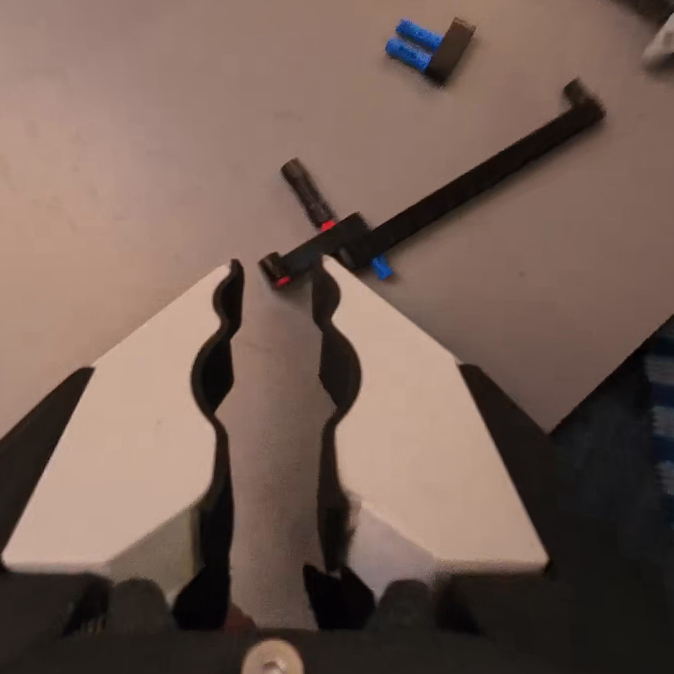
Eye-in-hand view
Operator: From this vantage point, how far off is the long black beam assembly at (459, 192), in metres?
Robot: Approximately 0.177 m.
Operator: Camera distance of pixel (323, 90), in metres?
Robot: About 0.180 m from the camera.
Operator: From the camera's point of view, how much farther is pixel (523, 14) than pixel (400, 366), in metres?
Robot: I'd say 0.090 m.
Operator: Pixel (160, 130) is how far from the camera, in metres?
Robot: About 0.174 m.
